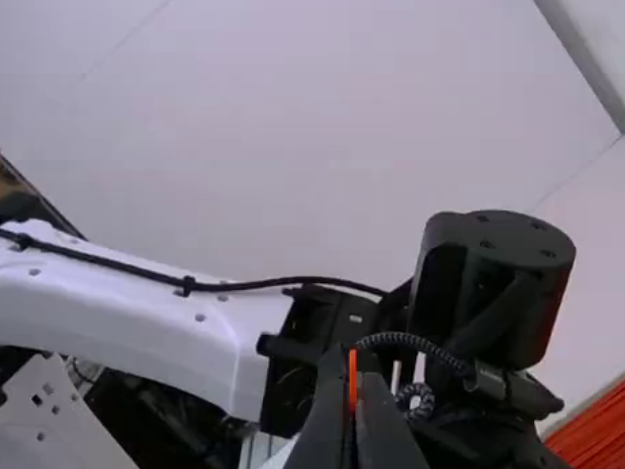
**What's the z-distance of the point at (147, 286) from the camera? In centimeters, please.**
29.7 centimeters

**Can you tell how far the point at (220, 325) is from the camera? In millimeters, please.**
280 millimeters

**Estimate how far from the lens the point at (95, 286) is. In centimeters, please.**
29.2 centimeters

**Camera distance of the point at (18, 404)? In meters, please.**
0.352 meters

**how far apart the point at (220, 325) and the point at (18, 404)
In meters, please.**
0.167 meters

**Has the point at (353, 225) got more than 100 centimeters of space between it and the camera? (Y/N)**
N

